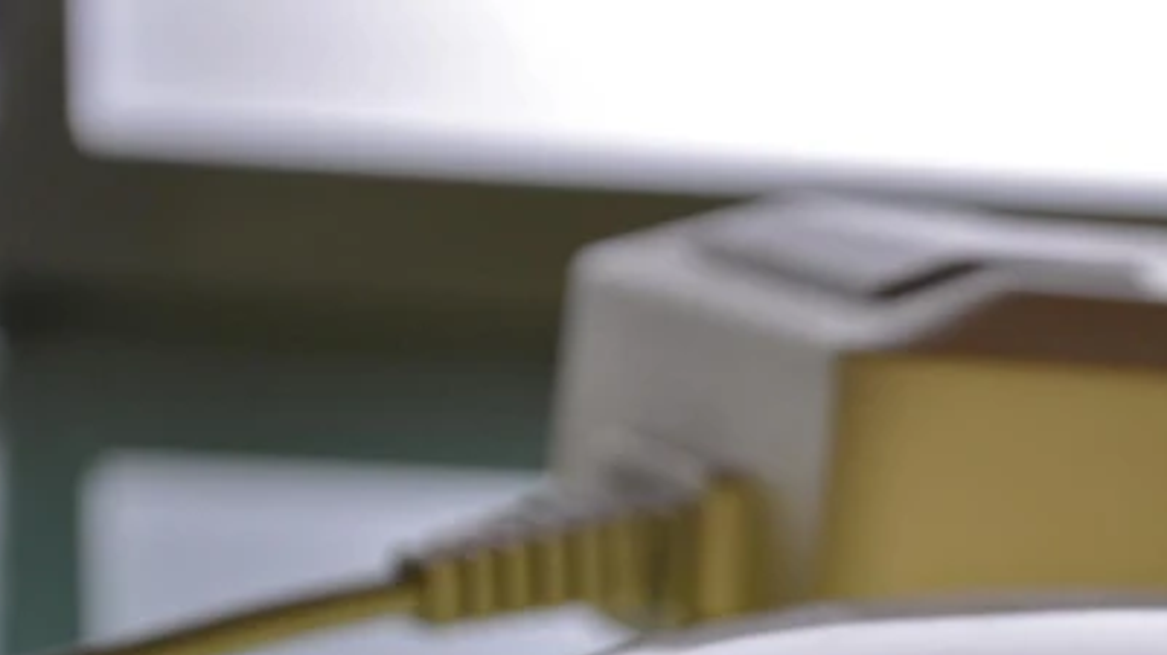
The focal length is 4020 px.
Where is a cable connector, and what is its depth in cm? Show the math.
Pixel: (598, 560)
Endpoints: (403, 574), (755, 542)
Size in pixels = √((755 - 403)² + (574 - 542)²) = 353 px
Physical size ≈ 3.3 cm
Depth = focal length × physical size / size in pixels = 4020 × 3.3 / 353 = 37.6 cm
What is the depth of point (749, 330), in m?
0.377
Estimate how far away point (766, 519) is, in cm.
37.0
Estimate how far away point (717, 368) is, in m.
0.383
